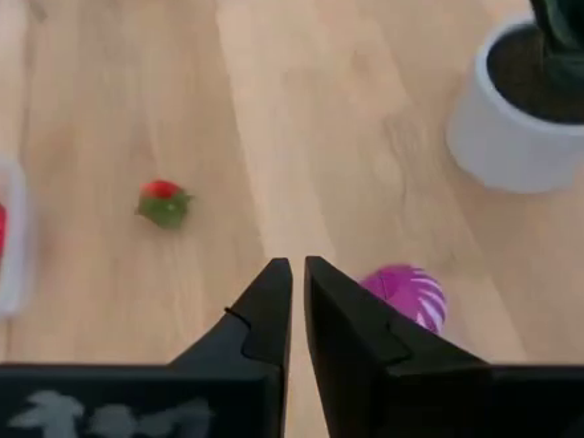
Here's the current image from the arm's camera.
> Estimate how much forward motion is left before the fingertips come level with the magenta ball seen at x=405, y=296. Use a full sentence.
In the gripper's forward direction, the gap from the tips to the magenta ball seen at x=405, y=296 measures 10.2 centimeters.
> wrist view, how much up or down to line the jaws with the magenta ball seen at x=405, y=296? Use a full sentence.
Seen from the wrist camera, the magenta ball seen at x=405, y=296 sits off the gripper axis vertically, at 7.4 centimeters down.
> left or right to line up w/ the magenta ball seen at x=405, y=296? Use a full sentence.
With the gripper as reference, the magenta ball seen at x=405, y=296 sits to the right.
